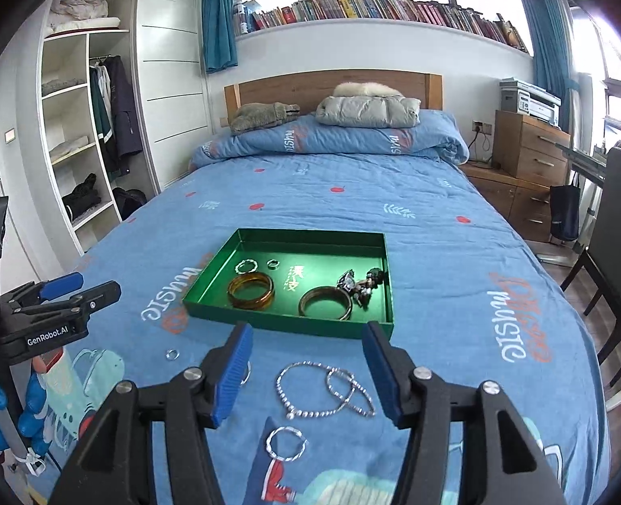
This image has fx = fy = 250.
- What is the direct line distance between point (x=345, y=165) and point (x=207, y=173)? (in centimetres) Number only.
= 69.2
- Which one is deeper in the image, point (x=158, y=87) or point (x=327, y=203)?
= point (x=158, y=87)
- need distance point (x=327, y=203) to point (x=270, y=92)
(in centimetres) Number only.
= 137.0
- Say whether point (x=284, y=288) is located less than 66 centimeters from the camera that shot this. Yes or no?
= Yes.
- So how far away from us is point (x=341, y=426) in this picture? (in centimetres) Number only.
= 20.7
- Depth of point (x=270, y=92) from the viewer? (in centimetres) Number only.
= 150.3
